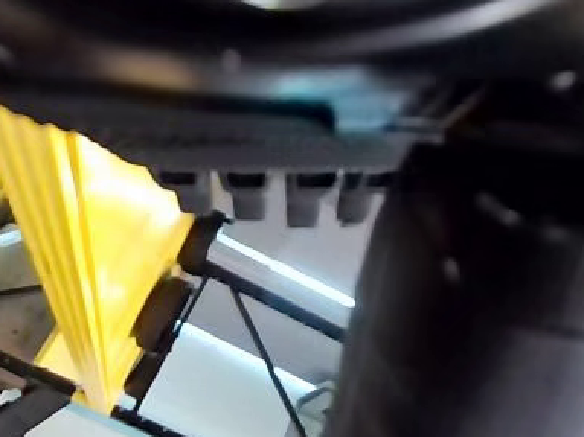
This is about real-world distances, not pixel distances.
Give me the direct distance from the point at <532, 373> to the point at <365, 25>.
3.6 centimetres
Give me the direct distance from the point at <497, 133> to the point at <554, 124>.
0.5 centimetres
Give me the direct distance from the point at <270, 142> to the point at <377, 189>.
2.7 centimetres
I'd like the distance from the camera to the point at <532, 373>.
4.2 centimetres
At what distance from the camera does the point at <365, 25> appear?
4.6 centimetres
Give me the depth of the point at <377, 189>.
8.0 centimetres
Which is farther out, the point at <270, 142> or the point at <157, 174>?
the point at <157, 174>
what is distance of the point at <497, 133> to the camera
5.1 centimetres
